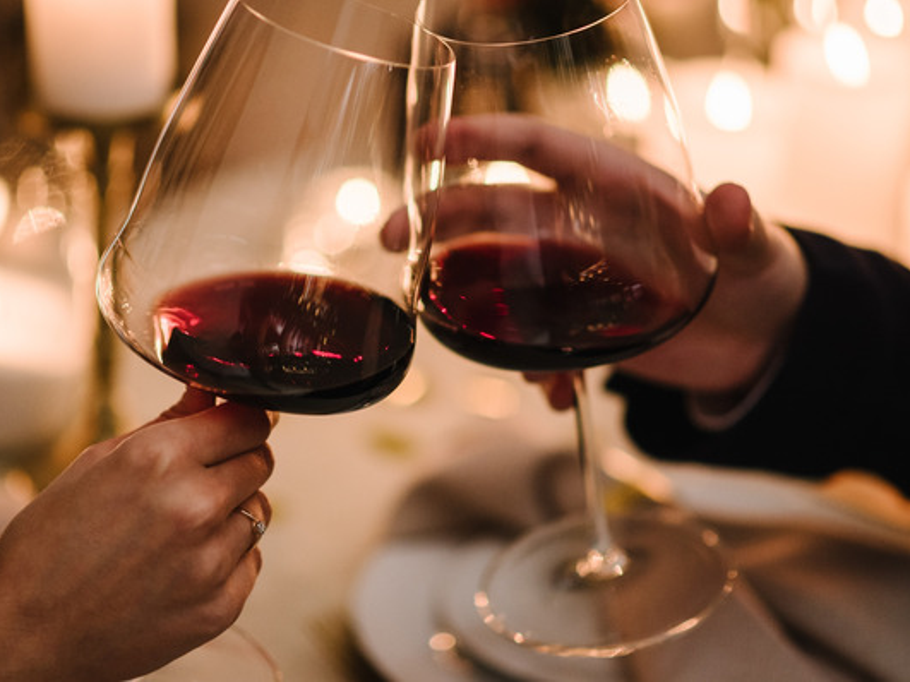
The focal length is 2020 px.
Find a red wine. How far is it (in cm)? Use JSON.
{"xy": [540, 305], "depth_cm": 64.4}
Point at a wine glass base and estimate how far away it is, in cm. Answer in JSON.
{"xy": [616, 602], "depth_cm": 67.9}
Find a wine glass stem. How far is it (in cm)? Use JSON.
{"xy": [593, 487], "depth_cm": 69.0}
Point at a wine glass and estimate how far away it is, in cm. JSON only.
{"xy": [571, 268], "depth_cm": 64.2}
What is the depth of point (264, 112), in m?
0.59
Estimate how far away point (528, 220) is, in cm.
63.7
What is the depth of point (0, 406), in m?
0.82
